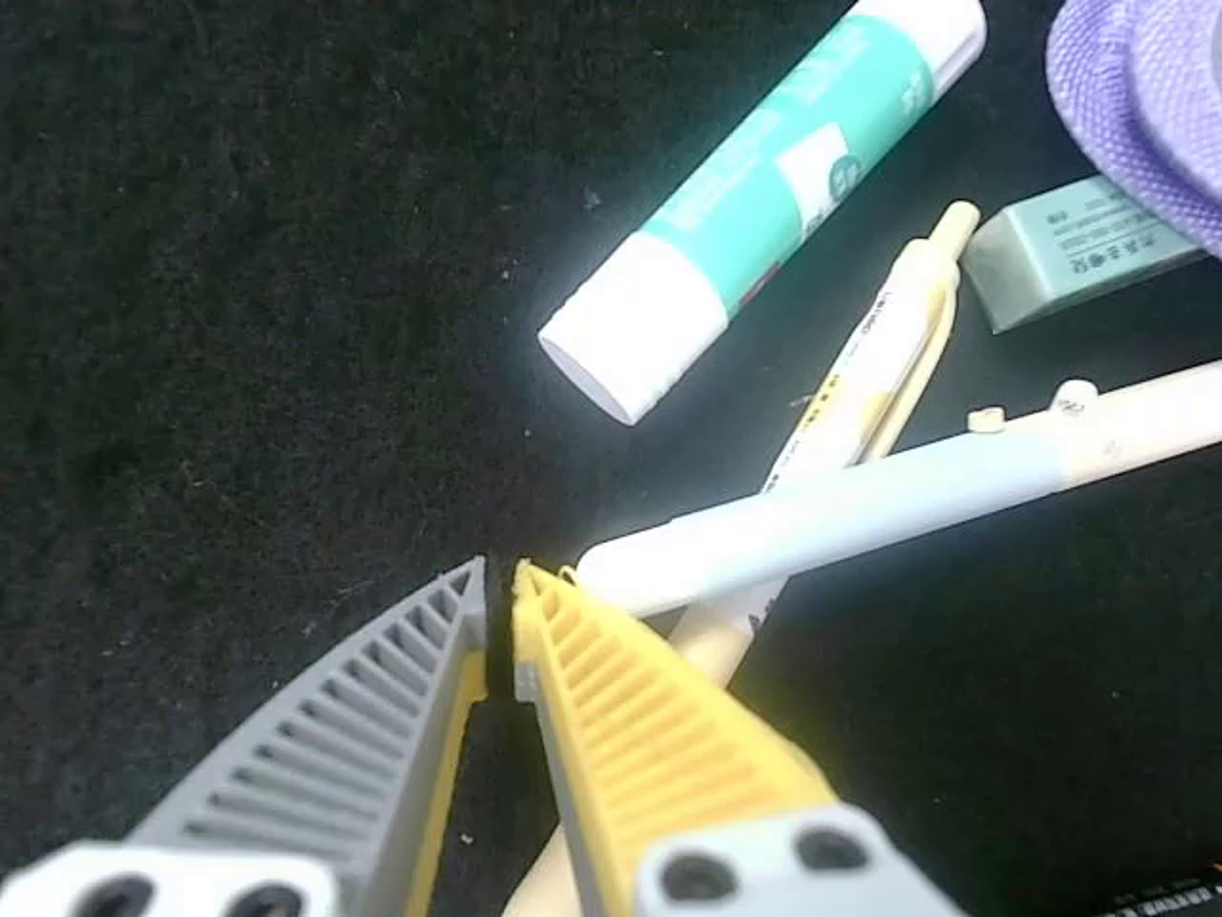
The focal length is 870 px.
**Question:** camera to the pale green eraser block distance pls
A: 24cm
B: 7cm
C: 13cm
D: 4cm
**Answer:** C: 13cm

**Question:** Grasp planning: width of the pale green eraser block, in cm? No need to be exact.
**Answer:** 2cm.

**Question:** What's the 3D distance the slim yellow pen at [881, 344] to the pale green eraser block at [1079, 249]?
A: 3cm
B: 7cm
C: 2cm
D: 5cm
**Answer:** A: 3cm

